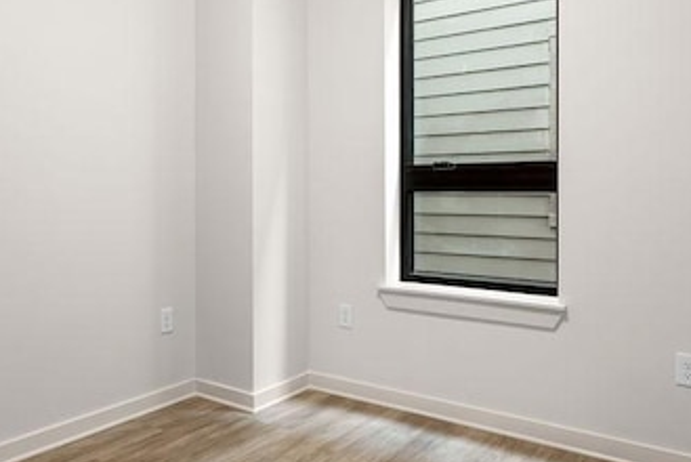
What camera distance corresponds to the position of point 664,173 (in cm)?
236

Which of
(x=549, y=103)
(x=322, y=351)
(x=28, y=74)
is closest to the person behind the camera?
(x=28, y=74)

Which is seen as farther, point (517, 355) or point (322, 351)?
point (322, 351)

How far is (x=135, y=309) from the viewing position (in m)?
2.83

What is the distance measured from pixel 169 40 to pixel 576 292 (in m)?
2.12

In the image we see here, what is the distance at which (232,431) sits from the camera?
2698 millimetres

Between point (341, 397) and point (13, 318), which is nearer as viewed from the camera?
point (13, 318)

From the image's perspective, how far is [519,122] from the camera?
112 inches

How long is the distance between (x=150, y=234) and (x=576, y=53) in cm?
197

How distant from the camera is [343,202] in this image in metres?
3.15

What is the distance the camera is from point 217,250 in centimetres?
303

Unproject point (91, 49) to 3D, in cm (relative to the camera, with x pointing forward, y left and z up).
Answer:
(257, 109, 77)

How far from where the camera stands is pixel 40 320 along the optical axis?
2.44 meters

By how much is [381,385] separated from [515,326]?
0.74 m

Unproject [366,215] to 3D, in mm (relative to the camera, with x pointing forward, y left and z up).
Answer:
(3088, -91, 81)

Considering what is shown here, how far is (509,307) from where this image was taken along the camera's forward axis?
2725 mm

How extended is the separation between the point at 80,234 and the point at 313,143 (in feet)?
4.06

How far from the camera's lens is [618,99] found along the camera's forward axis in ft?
7.99

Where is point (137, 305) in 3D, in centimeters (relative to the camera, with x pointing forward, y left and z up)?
(283, 96, -34)

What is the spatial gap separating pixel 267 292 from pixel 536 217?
49.9 inches

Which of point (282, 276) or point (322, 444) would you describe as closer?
point (322, 444)

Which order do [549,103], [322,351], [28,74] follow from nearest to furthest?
[28,74] → [549,103] → [322,351]

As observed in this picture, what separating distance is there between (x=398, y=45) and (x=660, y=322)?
165 centimetres
